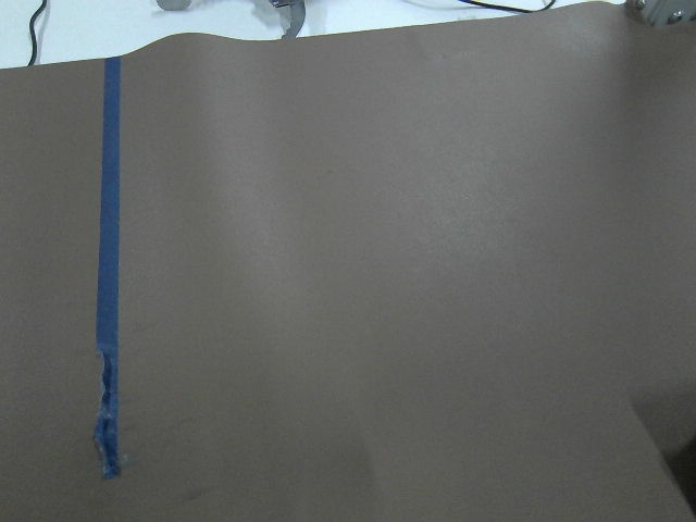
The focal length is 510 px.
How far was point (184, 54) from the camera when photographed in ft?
1.069

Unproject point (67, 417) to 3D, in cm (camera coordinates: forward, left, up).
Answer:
(22.0, 12.2, -6.7)

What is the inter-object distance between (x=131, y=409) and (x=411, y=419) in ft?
0.406

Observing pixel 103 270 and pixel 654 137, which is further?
pixel 654 137

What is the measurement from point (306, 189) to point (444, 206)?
7.8cm

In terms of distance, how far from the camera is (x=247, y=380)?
23.1cm

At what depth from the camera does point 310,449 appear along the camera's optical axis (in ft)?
0.713

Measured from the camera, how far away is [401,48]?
34.3 centimetres

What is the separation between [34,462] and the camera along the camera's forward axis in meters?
0.210

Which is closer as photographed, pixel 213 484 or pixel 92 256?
pixel 213 484

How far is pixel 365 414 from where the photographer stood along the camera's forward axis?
225 mm

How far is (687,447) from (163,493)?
0.227 metres

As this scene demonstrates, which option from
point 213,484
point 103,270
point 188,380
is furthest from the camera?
point 103,270

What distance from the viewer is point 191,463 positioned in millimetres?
213

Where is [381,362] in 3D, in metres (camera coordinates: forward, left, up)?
(0.237, -0.015, -0.046)

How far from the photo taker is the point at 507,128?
31.1 centimetres

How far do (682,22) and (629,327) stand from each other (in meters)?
0.256

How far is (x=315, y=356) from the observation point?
0.237 metres

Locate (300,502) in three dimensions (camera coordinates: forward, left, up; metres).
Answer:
(0.207, 0.020, -0.098)

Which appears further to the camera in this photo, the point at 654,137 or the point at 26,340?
the point at 654,137

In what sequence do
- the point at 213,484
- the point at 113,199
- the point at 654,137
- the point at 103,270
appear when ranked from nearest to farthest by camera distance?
the point at 213,484, the point at 103,270, the point at 113,199, the point at 654,137

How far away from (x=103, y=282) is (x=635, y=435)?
0.260 m

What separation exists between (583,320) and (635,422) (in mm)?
51
